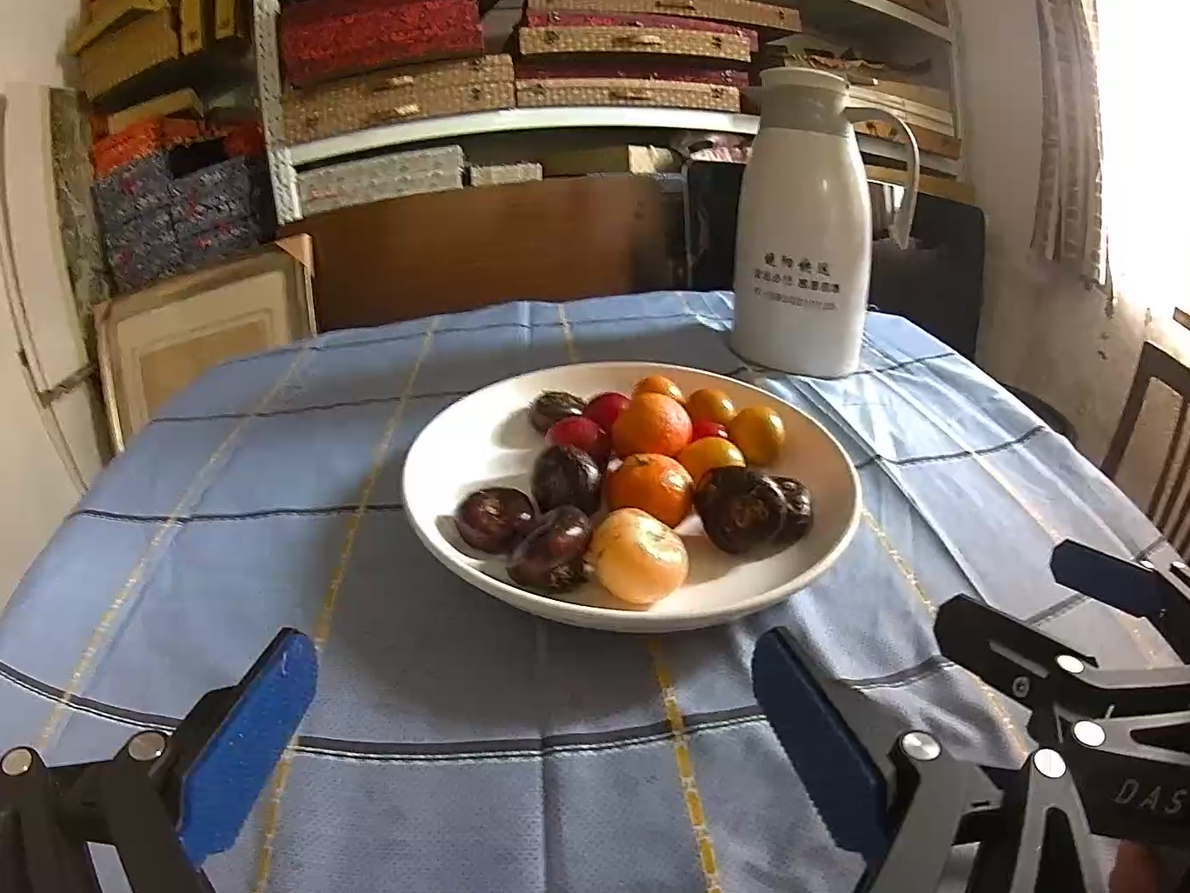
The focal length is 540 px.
Q1. width check, the pale yellow fruit at [639, 558] vs 7 cm: is it wider
Write 1 for yes and 0 for no.
A1. 0

Q2. If I'm looking through this camera, how far away is the small orange fruit at [654, 483], in centimeters?
A2. 25.5 cm.

Q3. What's the range from the camera to the orange citrus at [712, 452], in centimeters?
A3. 28.1 cm.

Q4. hey which is further back, the white thermos jug at [803, 205] or the pale yellow fruit at [639, 558]
A4. The white thermos jug.

